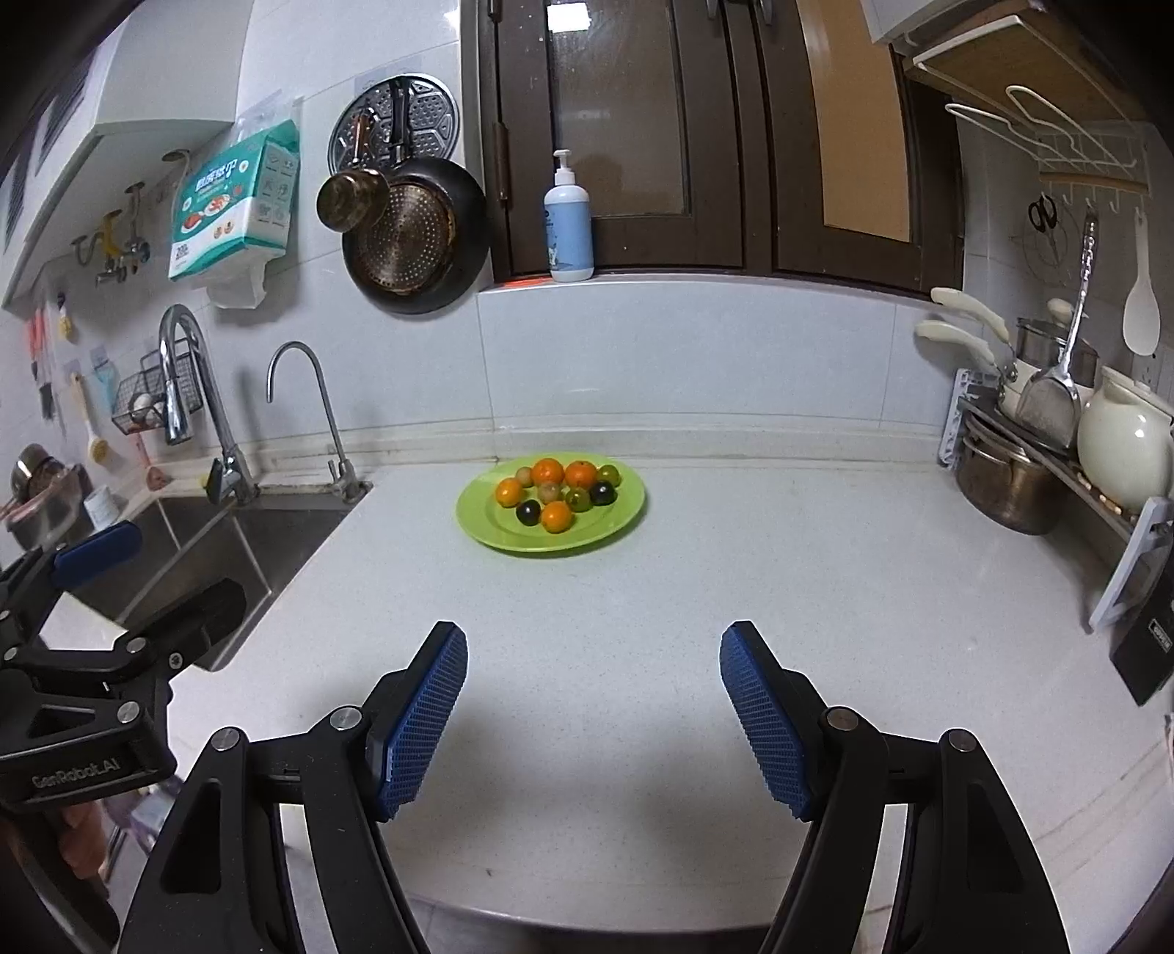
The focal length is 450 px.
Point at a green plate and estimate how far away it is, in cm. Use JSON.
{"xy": [491, 525], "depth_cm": 49.2}
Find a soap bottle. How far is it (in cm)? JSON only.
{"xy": [569, 213], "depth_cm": 48.6}
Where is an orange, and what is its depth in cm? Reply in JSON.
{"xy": [556, 514], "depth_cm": 47.2}
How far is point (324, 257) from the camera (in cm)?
51.9
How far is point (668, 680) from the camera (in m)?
0.316
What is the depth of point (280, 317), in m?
0.570
